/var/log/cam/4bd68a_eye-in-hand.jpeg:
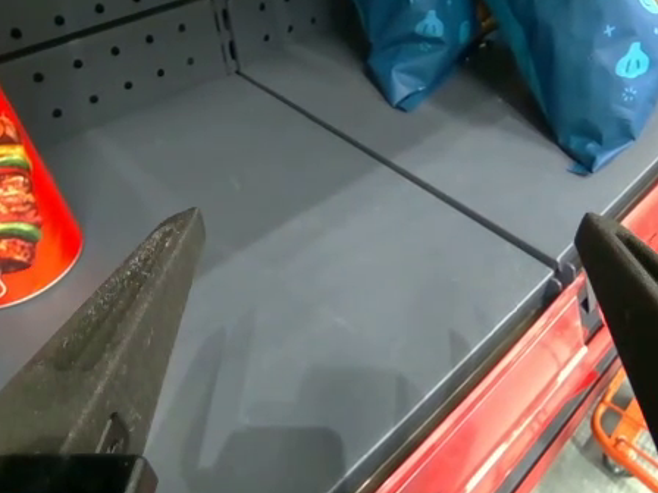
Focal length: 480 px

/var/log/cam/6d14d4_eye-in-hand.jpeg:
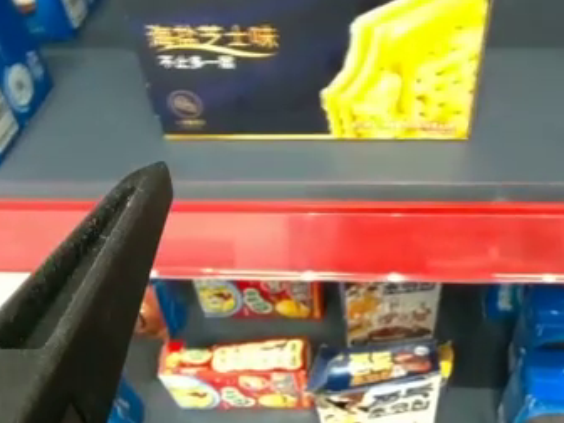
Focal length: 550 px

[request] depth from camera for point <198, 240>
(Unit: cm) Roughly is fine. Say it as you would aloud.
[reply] Twenty-seven centimetres.
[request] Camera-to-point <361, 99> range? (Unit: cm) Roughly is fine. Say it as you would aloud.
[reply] Twenty-six centimetres.
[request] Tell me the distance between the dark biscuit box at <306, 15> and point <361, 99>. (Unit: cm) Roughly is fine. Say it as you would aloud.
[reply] Five centimetres.
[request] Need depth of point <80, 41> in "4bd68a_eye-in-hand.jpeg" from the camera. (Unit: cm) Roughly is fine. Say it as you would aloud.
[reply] Thirty-two centimetres.
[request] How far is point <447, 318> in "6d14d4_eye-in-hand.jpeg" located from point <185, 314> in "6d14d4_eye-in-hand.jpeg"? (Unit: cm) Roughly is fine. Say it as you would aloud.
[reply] Thirty-two centimetres.
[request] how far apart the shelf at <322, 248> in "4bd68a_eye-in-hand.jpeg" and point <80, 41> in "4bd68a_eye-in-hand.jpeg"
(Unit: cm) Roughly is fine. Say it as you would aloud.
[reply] Twenty-two centimetres.
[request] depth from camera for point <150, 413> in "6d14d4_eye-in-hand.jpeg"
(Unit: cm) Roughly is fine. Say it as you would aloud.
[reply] Sixty-two centimetres.
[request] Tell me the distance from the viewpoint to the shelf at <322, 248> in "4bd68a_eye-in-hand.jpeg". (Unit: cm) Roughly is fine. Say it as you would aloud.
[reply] Twenty-three centimetres.
